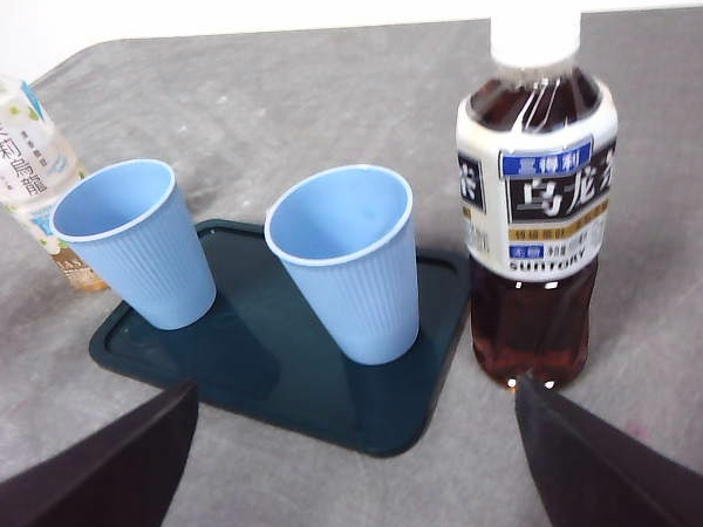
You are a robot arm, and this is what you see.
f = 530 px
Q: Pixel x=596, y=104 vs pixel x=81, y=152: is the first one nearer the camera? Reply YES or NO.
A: YES.
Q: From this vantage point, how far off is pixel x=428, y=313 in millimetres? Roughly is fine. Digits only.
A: 356
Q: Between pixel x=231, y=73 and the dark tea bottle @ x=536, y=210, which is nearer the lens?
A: dark tea bottle @ x=536, y=210
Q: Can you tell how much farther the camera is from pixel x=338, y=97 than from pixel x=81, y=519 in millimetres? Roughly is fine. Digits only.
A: 517
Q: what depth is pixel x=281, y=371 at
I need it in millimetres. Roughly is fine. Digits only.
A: 345
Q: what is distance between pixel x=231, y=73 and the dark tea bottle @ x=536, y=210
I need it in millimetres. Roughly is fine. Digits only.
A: 592
